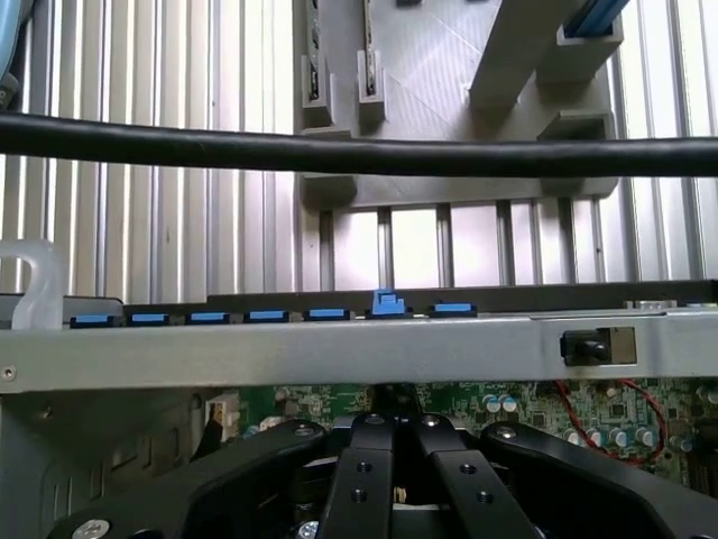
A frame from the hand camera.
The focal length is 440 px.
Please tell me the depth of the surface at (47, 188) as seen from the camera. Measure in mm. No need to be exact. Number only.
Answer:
311
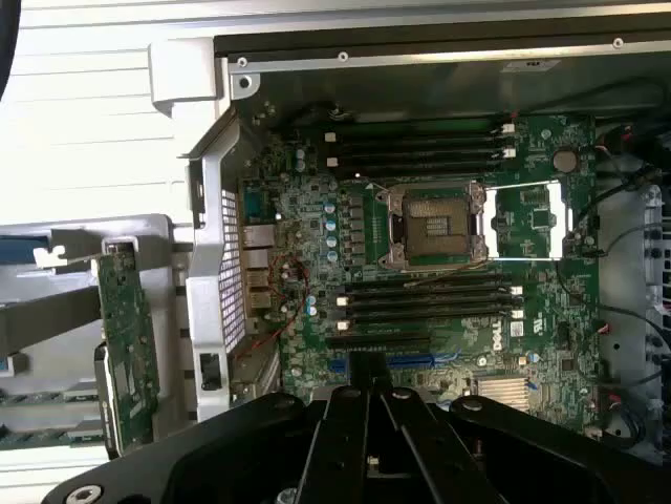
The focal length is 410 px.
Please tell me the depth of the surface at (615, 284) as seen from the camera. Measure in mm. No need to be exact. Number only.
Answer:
374
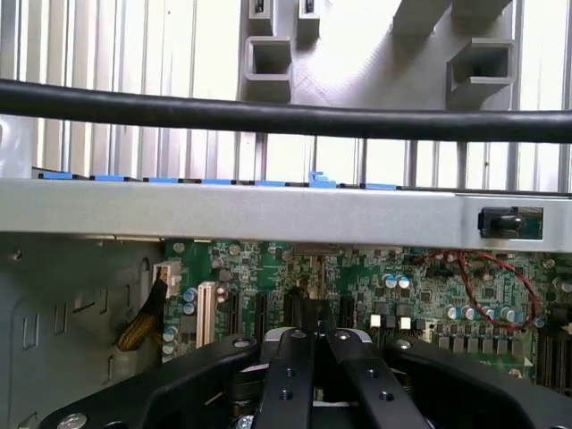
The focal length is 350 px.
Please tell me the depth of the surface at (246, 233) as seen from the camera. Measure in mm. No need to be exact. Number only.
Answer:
107
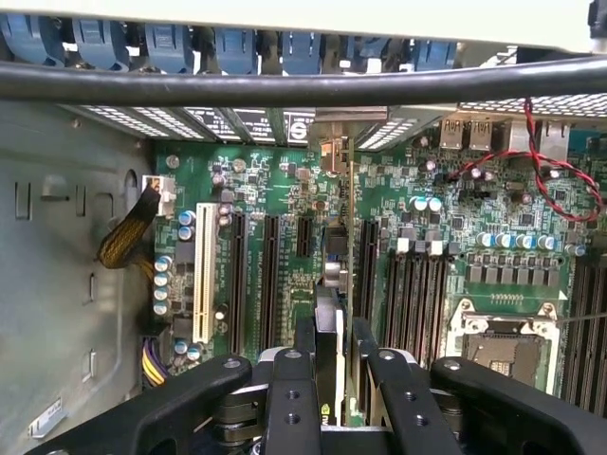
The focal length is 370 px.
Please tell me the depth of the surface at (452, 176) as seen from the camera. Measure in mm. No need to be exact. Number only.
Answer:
217
